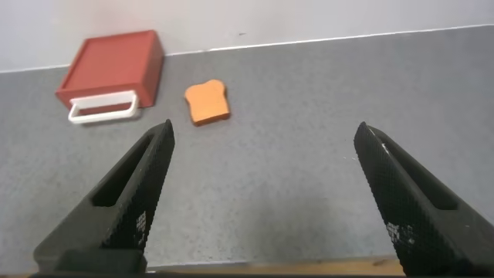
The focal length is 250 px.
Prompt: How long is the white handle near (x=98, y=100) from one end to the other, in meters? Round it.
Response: 0.15 m, roughly.

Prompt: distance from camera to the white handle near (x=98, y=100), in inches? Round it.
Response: The depth is 22 in.

